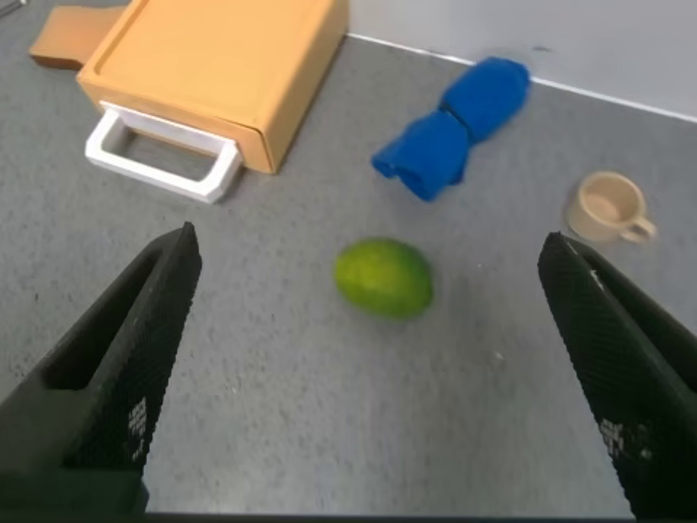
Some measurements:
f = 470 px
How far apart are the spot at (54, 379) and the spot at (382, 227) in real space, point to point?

Straight line: 0.391 meters.

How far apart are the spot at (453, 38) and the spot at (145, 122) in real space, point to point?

Straight line: 0.332 meters.

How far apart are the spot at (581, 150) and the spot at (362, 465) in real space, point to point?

Straight line: 0.371 meters.

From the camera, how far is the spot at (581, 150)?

Close to 0.482 meters.

